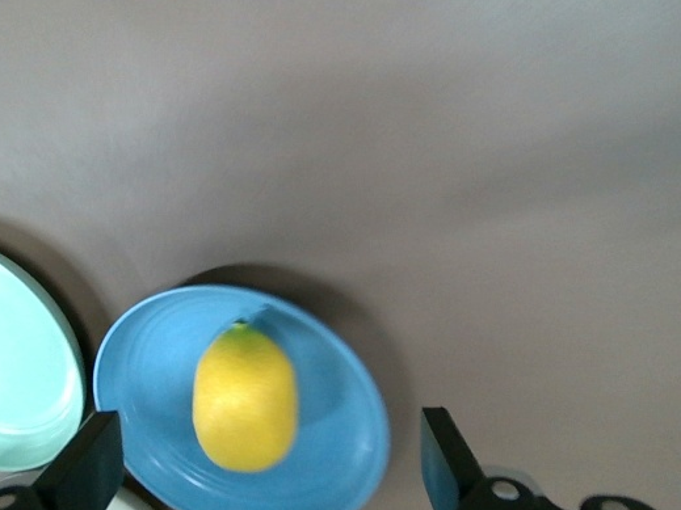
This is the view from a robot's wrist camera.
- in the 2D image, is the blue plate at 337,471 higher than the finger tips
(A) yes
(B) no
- B
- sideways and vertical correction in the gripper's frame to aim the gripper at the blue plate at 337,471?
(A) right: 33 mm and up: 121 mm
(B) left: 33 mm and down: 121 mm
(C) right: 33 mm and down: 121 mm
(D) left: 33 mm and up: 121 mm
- C
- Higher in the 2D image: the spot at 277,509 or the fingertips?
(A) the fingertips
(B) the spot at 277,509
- A
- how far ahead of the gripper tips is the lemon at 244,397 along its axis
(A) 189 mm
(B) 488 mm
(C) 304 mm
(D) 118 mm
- D
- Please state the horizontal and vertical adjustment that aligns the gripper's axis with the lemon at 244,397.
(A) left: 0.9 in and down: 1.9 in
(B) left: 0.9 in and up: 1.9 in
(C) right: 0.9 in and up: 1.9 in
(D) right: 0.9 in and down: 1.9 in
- A
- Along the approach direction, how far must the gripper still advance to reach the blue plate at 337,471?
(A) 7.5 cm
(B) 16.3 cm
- B
